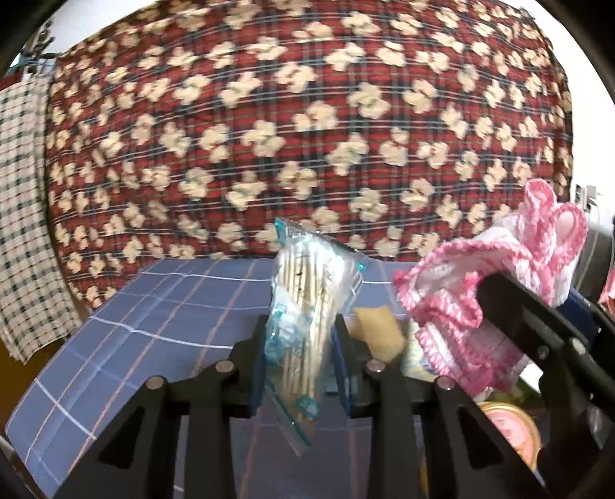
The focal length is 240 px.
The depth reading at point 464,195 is 42.5 centimeters.
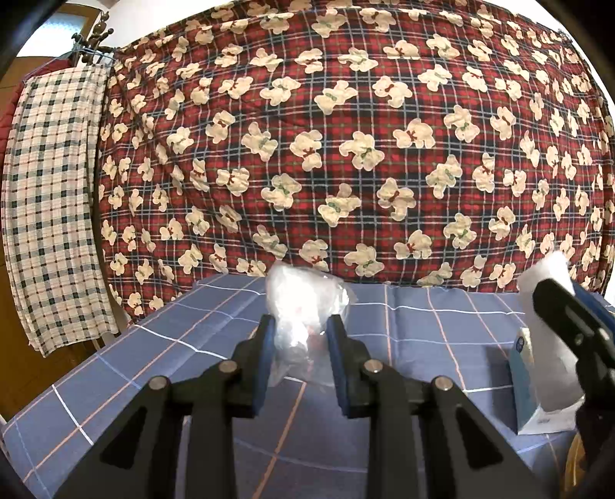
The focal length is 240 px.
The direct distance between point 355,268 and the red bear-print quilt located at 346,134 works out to 25.3 centimeters.
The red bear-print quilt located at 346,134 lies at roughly 36.3 centimeters from the camera.
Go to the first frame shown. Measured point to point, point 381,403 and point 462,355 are 4.0 centimeters apart.
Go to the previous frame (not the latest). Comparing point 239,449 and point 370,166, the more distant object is point 370,166.
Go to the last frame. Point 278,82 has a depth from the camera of 36.0 centimeters.
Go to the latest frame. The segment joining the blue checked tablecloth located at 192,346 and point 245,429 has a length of 14.8 centimeters.
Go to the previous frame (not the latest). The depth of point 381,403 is 6.0 centimeters.
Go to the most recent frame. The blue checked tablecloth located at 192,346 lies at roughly 27.0 centimeters from the camera.
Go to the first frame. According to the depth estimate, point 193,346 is 27.7 centimeters from the camera.
